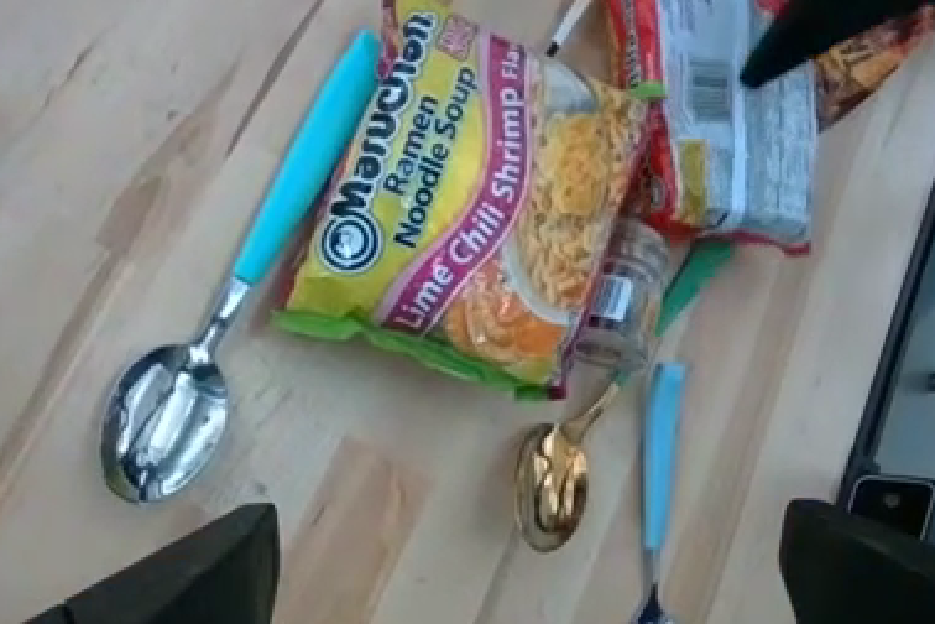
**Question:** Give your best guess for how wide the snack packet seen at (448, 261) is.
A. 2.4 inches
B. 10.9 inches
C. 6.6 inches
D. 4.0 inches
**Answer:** D

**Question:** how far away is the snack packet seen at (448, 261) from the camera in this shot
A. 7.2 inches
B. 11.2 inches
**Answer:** B

